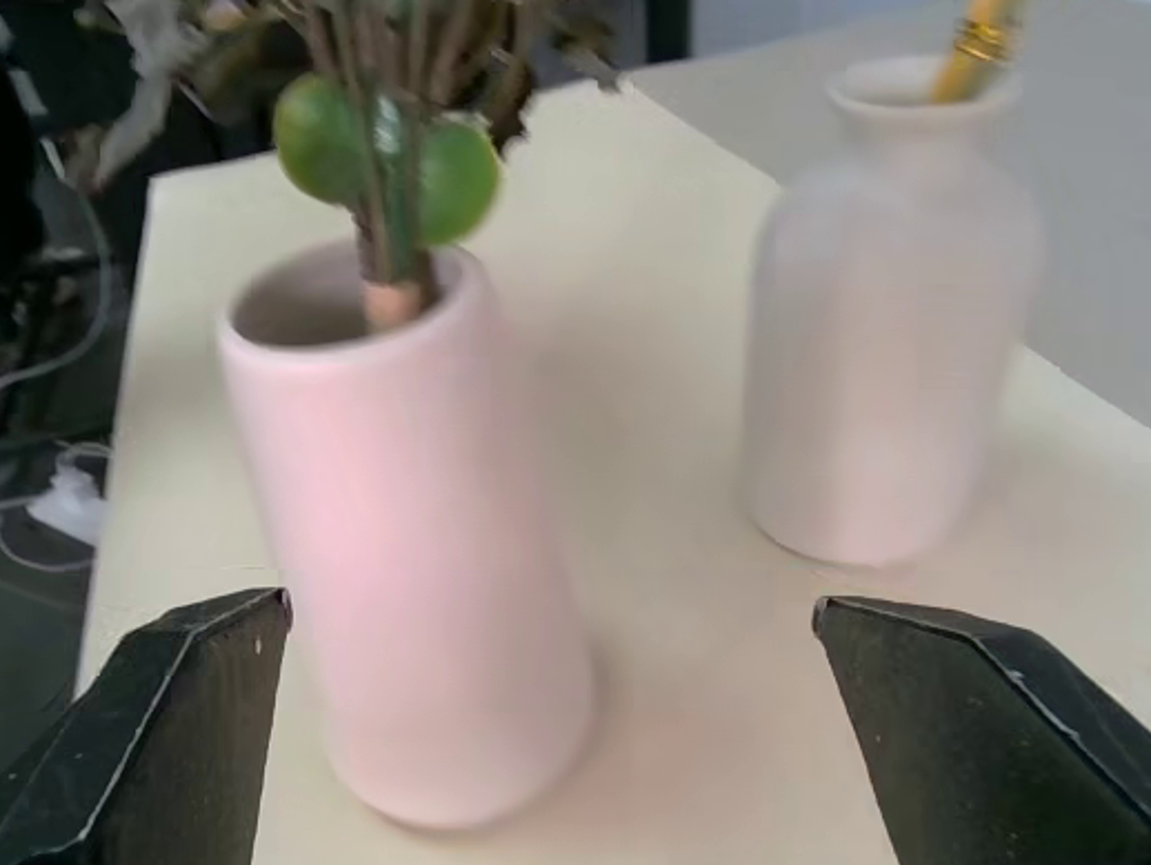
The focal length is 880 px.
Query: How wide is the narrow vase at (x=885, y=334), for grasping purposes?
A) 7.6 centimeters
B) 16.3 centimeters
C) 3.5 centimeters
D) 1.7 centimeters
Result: A) 7.6 centimeters
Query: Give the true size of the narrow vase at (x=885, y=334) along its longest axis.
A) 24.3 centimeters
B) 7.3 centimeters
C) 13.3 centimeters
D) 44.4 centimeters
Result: C) 13.3 centimeters
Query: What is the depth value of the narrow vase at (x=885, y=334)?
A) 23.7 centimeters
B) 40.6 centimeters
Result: A) 23.7 centimeters
